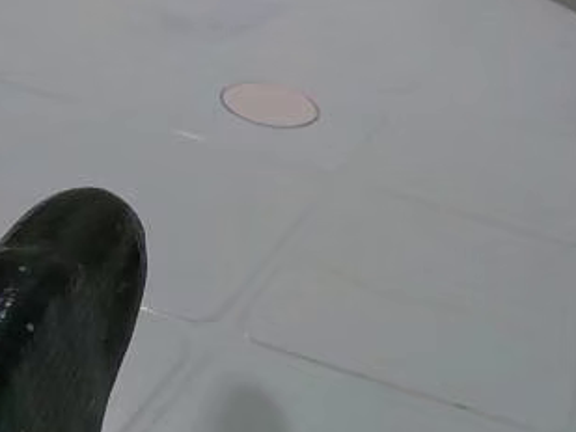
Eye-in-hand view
the point at (498, 287) depth estimate ... 11 inches
the point at (289, 28) range from camera ... 19 inches
camera range to the point at (138, 75) ... 15 inches
greater camera distance (the point at (455, 237), the point at (507, 375)) ... The point at (455, 237)
the point at (399, 64) depth value ... 19 inches
depth reading for the point at (364, 84) ... 17 inches
